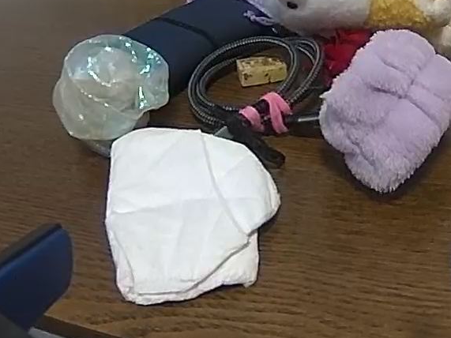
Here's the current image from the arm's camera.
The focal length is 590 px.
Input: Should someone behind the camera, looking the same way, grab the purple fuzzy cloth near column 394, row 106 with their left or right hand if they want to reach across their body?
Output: left
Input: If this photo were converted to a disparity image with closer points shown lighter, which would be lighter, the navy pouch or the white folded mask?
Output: the white folded mask
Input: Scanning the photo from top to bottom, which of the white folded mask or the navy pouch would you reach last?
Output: the white folded mask
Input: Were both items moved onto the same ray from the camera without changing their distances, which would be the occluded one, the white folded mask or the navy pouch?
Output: the navy pouch
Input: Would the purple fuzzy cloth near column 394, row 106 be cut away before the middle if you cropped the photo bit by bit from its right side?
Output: yes
